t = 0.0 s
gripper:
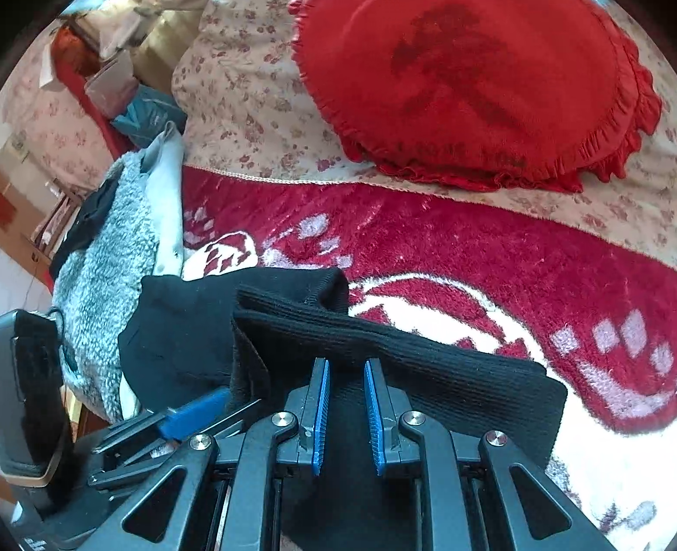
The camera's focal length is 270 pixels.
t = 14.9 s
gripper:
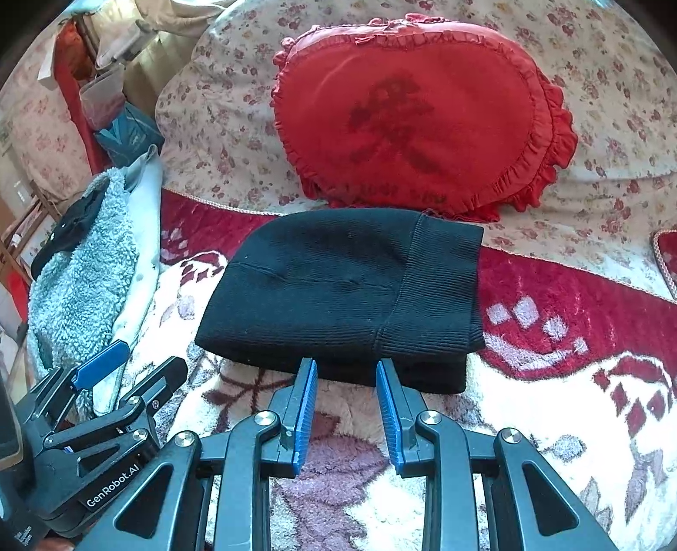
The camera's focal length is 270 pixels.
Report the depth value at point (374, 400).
172 millimeters
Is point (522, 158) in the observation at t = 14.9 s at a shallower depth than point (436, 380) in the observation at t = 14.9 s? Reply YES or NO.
NO
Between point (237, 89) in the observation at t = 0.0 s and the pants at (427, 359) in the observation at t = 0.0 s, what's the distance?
594 millimeters
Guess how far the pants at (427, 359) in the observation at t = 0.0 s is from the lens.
110 millimeters
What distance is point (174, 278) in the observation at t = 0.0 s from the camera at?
263 millimeters
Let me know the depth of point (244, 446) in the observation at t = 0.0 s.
63 millimeters
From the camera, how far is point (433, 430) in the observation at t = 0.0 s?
69 millimeters
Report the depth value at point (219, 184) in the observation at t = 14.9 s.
539 millimeters
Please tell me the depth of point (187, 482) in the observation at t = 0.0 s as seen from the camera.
47 millimeters
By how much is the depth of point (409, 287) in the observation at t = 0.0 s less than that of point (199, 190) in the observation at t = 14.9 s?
344 millimeters
